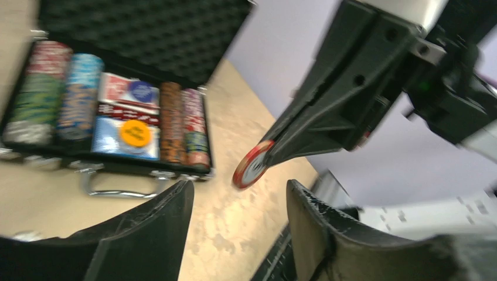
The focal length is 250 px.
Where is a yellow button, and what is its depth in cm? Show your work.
Pixel: (135, 133)
Endpoints: (120, 133), (150, 133)
Apparent size = 150 − 120 = 30 px
Real size ≈ 4.5 cm
Distance from the camera = focal length × real size ÷ apparent size = 250 × 4.5 ÷ 30 = 37.5 cm
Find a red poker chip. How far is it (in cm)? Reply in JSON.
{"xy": [251, 170], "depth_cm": 16.4}
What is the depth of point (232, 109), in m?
0.649
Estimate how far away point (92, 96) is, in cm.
37.6
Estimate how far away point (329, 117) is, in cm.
18.2
